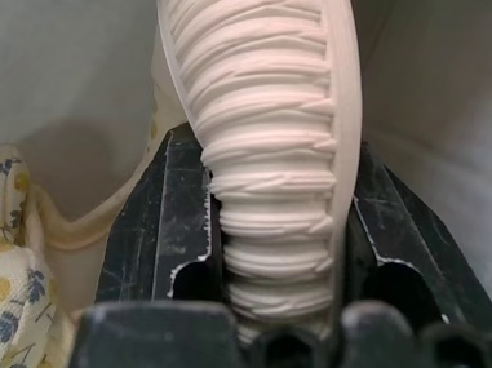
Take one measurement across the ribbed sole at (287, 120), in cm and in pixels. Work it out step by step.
Actual size ≈ 2.2 cm
Opposite edges: (200, 142), (361, 102)
Size in the image = √((361 - 200)² + (142 - 102)²) = 166 px
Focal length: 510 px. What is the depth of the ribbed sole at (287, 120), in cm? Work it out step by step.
Depth = focal length · actual size / size in the image = 510 · 2.2 / 166 = 6.8 cm
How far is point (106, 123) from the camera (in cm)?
18.0
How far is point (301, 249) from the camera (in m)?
0.065
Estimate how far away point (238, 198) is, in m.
0.064
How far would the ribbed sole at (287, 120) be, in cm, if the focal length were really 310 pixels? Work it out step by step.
Depth = focal length · actual size / size in the image = 310 · 2.2 / 166 = 4.1 cm
